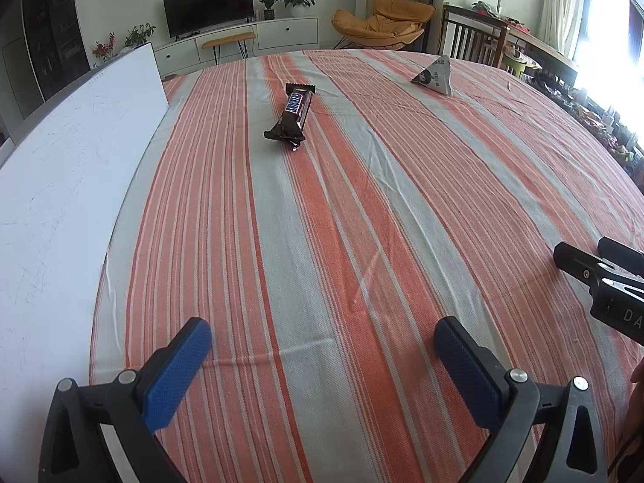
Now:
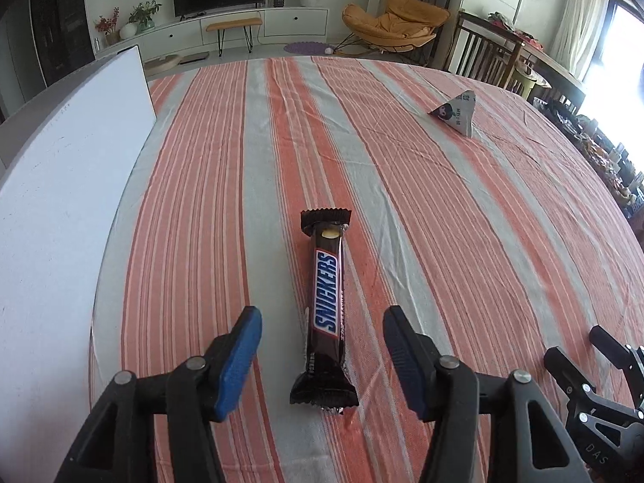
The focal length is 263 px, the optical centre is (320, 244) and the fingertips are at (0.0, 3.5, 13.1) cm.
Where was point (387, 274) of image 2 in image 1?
[377, 181]
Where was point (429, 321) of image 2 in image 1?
[422, 214]
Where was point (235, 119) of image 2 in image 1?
[239, 97]
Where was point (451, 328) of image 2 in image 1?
[446, 221]
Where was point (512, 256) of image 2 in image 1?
[499, 174]
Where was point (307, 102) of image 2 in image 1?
[301, 80]
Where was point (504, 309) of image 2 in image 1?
[498, 212]
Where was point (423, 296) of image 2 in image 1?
[413, 196]
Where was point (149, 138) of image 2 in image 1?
[164, 118]
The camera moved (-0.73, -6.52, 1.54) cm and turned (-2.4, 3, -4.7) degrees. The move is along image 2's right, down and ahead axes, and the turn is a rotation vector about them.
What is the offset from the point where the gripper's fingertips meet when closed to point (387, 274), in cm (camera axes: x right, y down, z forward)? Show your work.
Match in image 1: (377, 181)
Lens distortion: small
With the camera's turn undone = (377, 181) rotated by (2.4, -3, 4.7) degrees = (369, 174)
Disparity in y = 174 − 274 = -100 px
Pixels from centre = 174 − 244 = -70 px
Depth = (focal length × move down − pixels from centre × move ahead) ÷ disparity = (263 × (-6.52) − (-70) × 1.54) ÷ (-100) = (-1714.76 − (-107.8)) ÷ (-100) = -1606.96 ÷ (-100) = 16.1 cm
Right of the camera = (x − centre x) × depth ÷ focal length = (387 − 320) × 16.1 ÷ 263 = 4.1 cm
Down from the camera = (y − centre y) × depth ÷ focal length = (274 − 244) × 16.1 ÷ 263 = 1.8 cm
Offset = (right, down, depth) − fingertips = (4.1, 1.8, 16.1) − (0.0, 3.5, 13.1) = (4.1, -1.7, 3.0) cm
If I closed now, would that point be between the fingertips? no
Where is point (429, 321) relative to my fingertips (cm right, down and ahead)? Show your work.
Match in image 1: (422, 214)
Lens distortion: too large to triangulate
Estimated depth ≈ 14.1 cm
Right of the camera ≈ 6.4 cm
Down from the camera ≈ 4.5 cm
Offset = (right, down, depth) − fingertips = (6.4, 4.5, 14.1) − (0.0, 3.5, 13.1) = (6.4, 1.0, 1.0) cm
If I closed now, would that point be between the fingertips? no
